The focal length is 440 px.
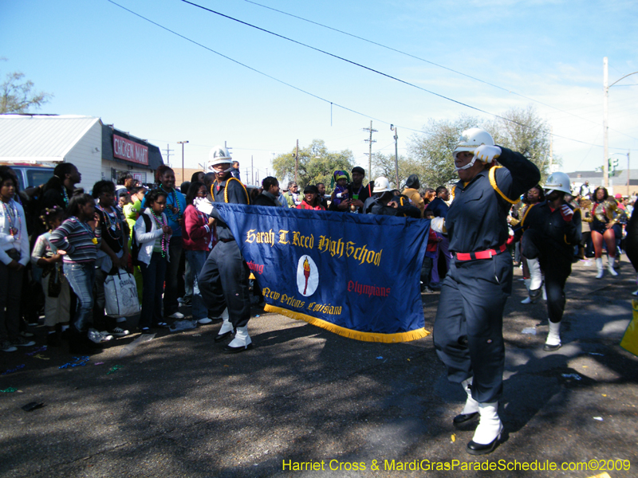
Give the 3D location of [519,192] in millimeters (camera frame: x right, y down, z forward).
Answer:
(1452, -338, 3152)

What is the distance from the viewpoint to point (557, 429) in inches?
124

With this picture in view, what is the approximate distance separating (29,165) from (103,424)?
9.28 m

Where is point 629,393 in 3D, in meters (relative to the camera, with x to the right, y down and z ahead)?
(2.70, 1.35, 3.79)

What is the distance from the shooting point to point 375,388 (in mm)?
3840

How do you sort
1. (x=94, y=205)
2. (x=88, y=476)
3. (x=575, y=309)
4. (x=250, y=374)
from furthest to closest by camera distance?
1. (x=575, y=309)
2. (x=94, y=205)
3. (x=250, y=374)
4. (x=88, y=476)

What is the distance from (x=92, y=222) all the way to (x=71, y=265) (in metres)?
0.60

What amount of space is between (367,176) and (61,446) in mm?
63642

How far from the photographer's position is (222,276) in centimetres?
495

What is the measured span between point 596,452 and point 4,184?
613cm

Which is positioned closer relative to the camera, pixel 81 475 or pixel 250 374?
pixel 81 475

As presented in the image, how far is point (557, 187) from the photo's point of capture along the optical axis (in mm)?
5316

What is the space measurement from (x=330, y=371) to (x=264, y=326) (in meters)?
1.97

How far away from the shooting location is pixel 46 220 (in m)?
5.21

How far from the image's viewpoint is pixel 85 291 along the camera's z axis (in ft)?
16.3

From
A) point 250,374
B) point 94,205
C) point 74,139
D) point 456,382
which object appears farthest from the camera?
point 74,139

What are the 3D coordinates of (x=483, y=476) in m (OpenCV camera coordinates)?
(0.99, 1.43, 2.62)

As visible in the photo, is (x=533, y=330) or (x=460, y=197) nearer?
(x=460, y=197)

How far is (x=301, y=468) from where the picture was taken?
8.84 ft

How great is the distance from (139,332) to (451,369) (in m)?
4.24

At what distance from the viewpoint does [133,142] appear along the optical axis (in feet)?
95.9

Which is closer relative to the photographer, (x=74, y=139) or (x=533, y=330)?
(x=533, y=330)

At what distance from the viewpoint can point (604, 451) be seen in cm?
286
